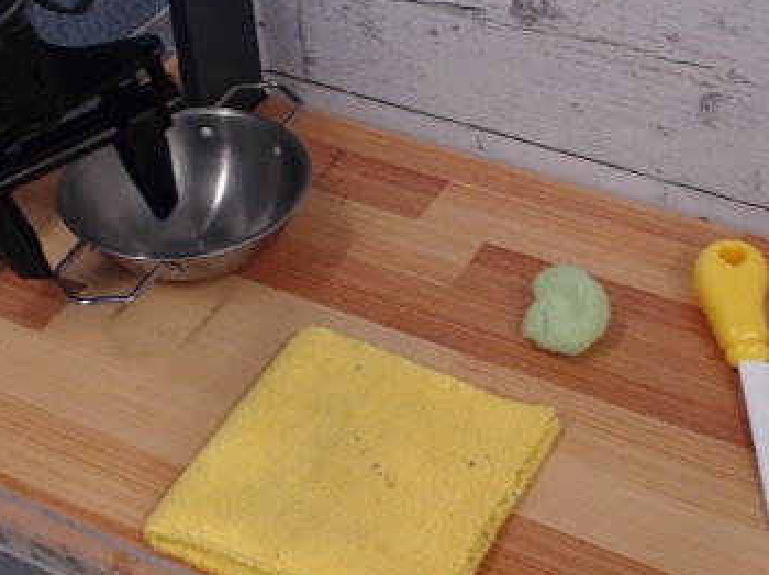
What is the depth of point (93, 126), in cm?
47.7
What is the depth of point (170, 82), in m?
0.48
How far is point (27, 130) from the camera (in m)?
0.46
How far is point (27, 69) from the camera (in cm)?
44.2
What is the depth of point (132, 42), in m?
0.47
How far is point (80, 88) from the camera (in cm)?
46.2
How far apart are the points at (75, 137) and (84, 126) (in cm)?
0.5
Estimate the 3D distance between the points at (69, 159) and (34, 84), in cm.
4.0
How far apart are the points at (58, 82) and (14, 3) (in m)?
0.04
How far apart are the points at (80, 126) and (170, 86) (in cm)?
3.5
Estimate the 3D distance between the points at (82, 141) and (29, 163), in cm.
2.0
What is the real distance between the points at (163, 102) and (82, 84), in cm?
3.1
